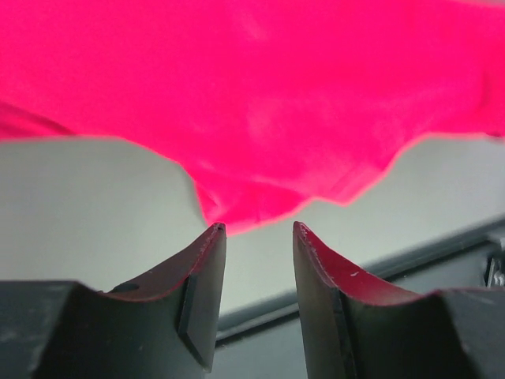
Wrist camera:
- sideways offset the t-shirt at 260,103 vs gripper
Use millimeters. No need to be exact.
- 1 mm to the right.
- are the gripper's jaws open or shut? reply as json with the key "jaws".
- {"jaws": "open"}
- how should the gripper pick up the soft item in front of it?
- pinch a loose edge or corner gently and lift slowly so it doesn't slip or snag.
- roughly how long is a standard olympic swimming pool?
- 50 metres
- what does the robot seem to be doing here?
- it looks like it's handling a piece of bright pink cloth, maybe to pick it up or fold it.
